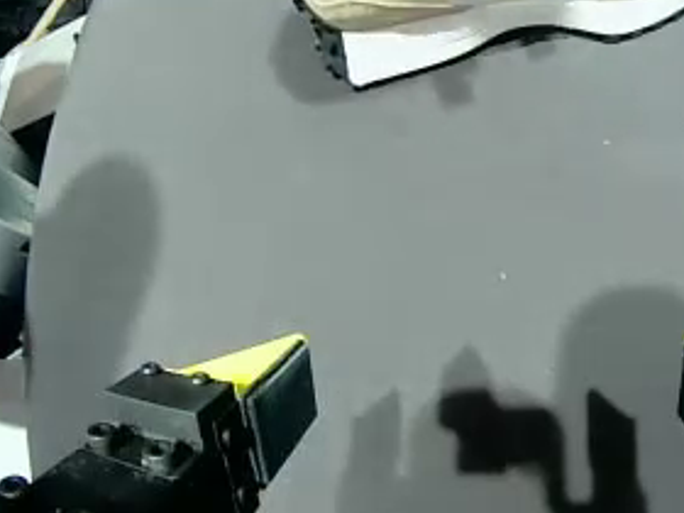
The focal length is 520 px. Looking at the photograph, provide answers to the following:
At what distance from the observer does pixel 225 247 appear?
0.974 ft

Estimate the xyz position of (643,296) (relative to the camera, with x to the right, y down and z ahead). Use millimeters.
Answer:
(135, 23, 209)

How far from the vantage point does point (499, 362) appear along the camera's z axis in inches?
8.95

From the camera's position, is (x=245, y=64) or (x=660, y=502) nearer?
(x=660, y=502)

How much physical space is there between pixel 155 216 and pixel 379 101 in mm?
163

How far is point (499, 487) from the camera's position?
212mm

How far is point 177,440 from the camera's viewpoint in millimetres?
78

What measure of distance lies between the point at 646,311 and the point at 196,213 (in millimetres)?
255

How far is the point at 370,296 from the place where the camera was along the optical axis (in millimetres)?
258

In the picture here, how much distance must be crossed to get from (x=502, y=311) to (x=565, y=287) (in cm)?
3.2

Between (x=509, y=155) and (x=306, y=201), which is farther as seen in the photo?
(x=306, y=201)

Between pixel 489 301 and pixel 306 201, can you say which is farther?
pixel 306 201

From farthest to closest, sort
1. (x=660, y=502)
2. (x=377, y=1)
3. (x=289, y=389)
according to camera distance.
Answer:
(x=377, y=1)
(x=660, y=502)
(x=289, y=389)

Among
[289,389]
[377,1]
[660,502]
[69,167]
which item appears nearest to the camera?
[289,389]

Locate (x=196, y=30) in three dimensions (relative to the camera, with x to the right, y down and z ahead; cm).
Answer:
(-12.1, -16.4, 36.5)

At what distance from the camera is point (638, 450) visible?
0.634 ft

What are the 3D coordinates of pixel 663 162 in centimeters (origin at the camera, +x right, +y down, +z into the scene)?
(15.9, -4.4, 21.9)

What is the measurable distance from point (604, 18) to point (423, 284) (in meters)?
0.17

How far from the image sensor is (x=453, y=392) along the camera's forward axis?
0.759ft

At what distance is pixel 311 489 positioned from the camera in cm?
24.4

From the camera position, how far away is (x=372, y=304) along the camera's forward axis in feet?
0.84

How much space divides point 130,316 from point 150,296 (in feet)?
0.07

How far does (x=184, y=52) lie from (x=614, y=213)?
12.54 inches
